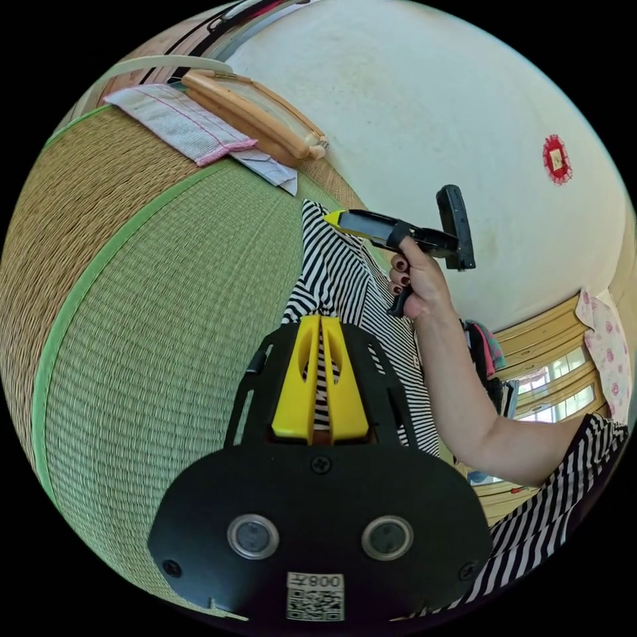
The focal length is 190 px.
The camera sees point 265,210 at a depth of 0.269 metres.
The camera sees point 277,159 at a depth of 0.341 metres.
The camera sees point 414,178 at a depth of 0.658 metres.
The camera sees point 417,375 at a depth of 0.580 metres.
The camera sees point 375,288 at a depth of 0.490 metres.
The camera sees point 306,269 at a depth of 0.287 metres.
